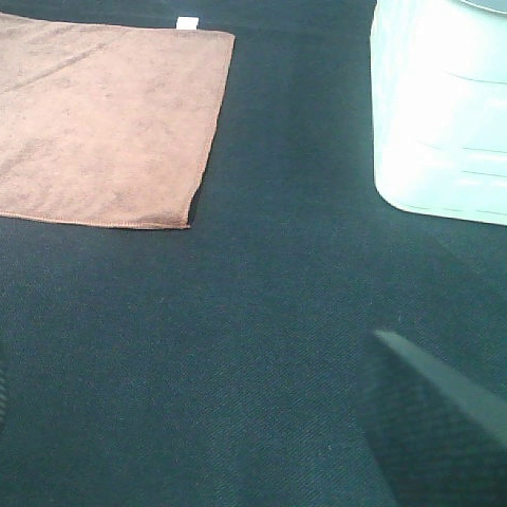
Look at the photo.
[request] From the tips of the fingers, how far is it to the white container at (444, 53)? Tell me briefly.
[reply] About 320 mm.
